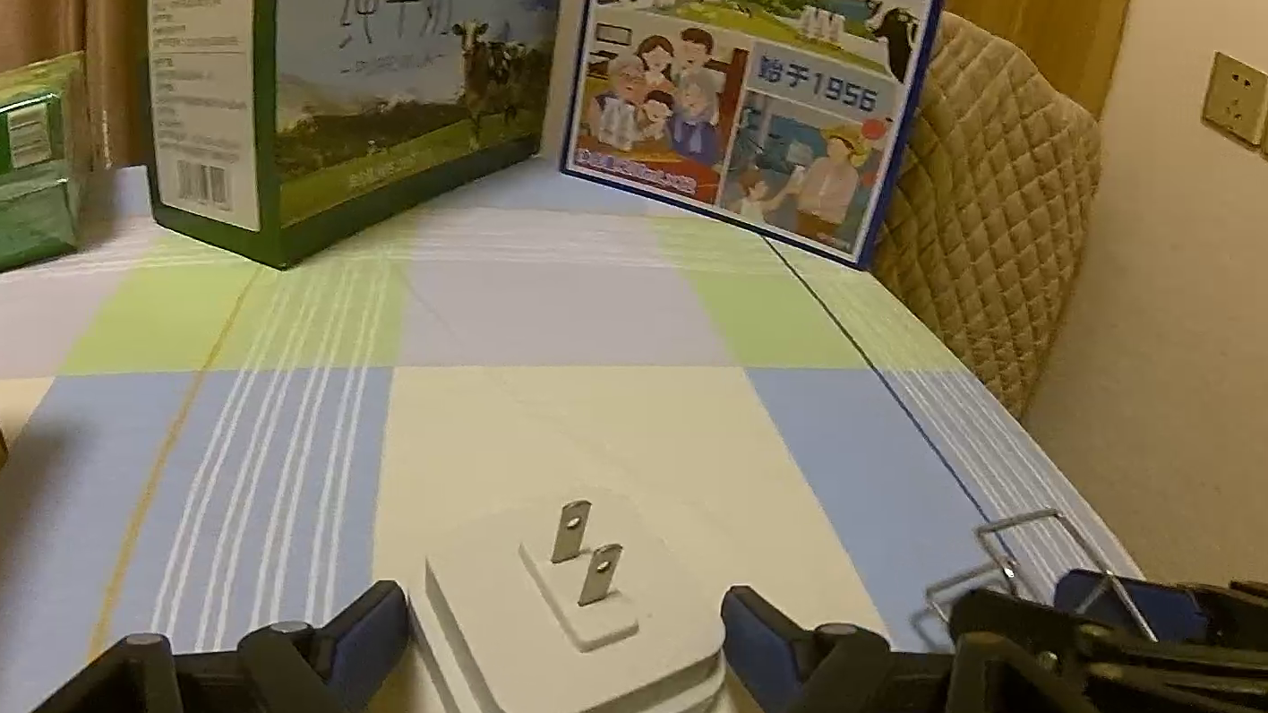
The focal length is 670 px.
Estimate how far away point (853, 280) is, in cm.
38.4
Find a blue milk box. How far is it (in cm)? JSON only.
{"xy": [764, 7], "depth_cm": 33.6}
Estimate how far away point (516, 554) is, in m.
0.142
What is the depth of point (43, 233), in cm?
27.4
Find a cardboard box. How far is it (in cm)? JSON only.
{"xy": [351, 31], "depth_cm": 26.4}
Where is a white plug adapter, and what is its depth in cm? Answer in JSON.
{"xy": [561, 666], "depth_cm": 12.5}
